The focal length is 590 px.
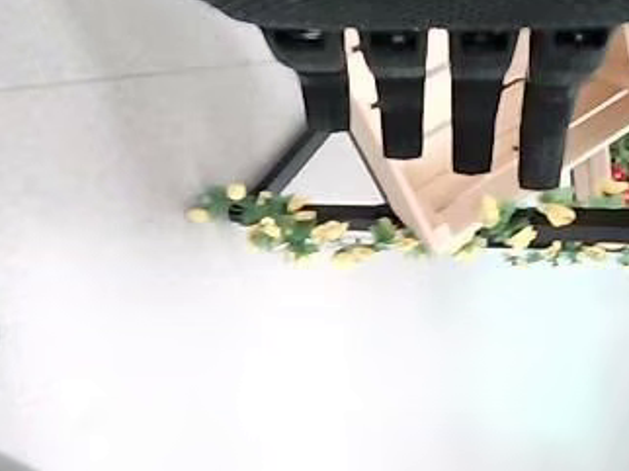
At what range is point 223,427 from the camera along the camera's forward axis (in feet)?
3.095

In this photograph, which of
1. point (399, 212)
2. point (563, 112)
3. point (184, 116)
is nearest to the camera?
point (563, 112)

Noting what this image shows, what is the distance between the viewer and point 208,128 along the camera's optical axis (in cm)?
91.6

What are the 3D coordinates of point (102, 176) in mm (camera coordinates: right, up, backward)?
(-256, 75, -801)

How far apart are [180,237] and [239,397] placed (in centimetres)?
26.9

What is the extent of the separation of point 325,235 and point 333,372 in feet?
1.423

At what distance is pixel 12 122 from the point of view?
72.7cm

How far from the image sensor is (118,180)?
2.672 feet

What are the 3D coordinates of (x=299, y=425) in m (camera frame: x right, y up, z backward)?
(-0.021, -0.328, -1.069)

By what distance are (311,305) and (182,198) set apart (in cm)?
32.6

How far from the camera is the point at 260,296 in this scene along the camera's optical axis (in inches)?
39.28

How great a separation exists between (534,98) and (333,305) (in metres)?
1.021

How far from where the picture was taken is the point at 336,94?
0.465 ft

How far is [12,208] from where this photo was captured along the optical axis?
73.0cm

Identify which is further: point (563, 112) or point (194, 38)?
point (194, 38)

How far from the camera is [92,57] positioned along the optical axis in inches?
31.02

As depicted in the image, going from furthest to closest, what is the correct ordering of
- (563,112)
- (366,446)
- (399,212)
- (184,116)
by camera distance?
1. (366,446)
2. (184,116)
3. (399,212)
4. (563,112)

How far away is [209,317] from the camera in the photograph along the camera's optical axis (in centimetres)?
92.3

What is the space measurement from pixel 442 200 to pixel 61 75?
472 mm

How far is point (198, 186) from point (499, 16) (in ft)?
2.802

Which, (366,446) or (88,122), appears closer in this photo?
(88,122)

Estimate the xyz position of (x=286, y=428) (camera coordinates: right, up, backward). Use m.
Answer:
(-0.043, -0.325, -1.042)

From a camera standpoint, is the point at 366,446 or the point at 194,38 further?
the point at 366,446
